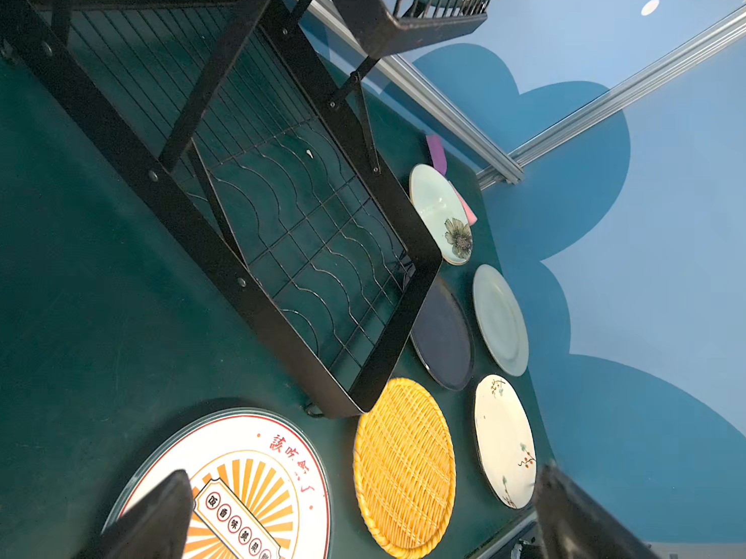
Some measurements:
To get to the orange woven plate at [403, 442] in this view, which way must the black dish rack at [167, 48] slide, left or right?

Right.

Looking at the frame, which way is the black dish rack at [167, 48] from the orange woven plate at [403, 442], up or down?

Up.

